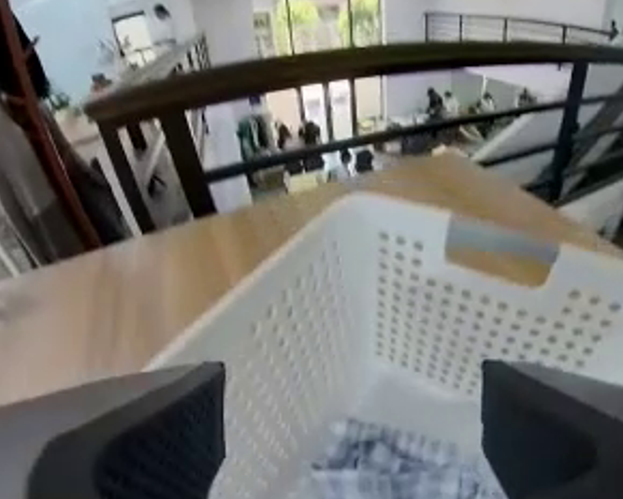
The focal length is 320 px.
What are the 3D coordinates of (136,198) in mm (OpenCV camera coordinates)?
(-414, -111, 722)

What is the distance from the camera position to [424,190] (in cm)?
63.1

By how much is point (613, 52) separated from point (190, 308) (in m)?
1.508

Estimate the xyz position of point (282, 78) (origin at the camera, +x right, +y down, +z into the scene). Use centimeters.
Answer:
(-6.9, -36.1, 63.3)

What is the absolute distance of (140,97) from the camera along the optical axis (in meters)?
0.583

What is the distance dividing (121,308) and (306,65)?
0.584 metres

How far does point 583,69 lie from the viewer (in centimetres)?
83.3

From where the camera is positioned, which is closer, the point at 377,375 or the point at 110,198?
the point at 377,375

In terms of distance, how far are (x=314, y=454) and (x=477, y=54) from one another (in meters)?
0.911

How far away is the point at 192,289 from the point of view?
0.496m

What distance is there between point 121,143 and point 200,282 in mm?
386

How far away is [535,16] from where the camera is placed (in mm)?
4130

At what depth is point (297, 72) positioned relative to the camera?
0.633m

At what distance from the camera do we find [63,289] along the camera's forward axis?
0.540m

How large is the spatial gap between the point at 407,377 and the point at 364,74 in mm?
636

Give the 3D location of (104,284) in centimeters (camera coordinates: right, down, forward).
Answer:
(-36.5, 6.8, 53.5)

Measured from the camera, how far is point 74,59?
10.988 ft

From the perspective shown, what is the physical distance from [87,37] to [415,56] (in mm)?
4692

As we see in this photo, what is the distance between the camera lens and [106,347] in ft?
1.411
